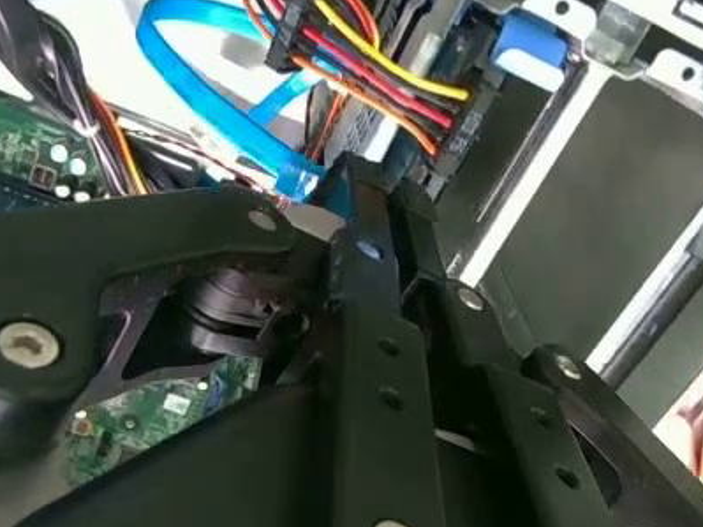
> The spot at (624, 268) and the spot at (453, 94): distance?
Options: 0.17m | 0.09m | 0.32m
0.09m
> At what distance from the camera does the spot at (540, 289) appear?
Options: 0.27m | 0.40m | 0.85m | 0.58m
0.27m
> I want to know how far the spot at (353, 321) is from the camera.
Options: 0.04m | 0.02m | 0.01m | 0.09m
0.09m
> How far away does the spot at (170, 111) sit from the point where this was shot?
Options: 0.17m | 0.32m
0.32m
